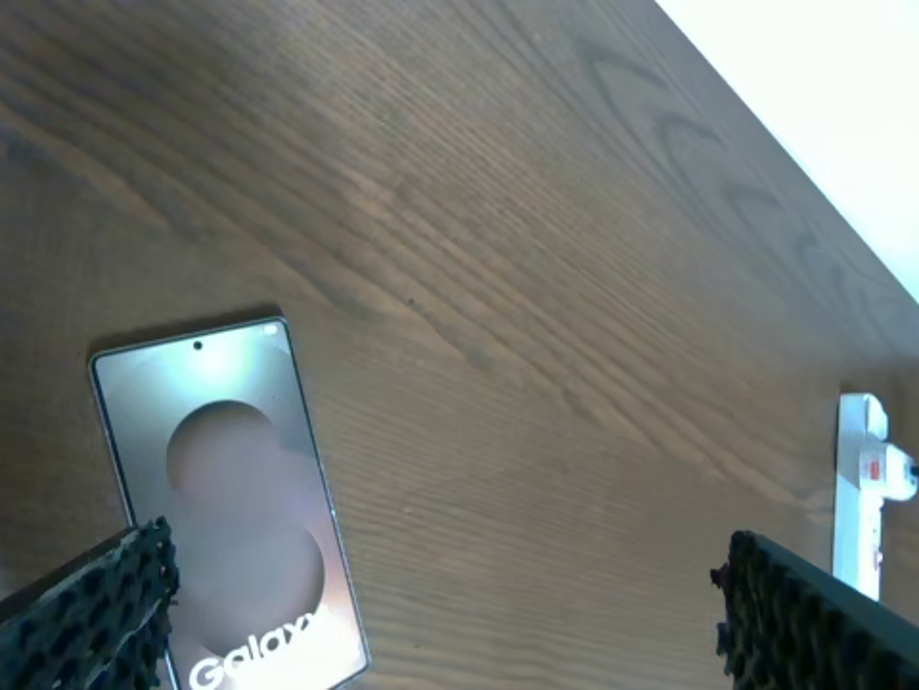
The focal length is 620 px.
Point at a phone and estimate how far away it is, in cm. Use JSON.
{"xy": [200, 395], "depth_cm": 24.5}
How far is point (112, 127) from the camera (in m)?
0.242
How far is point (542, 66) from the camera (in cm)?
40.8
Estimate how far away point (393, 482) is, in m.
0.306
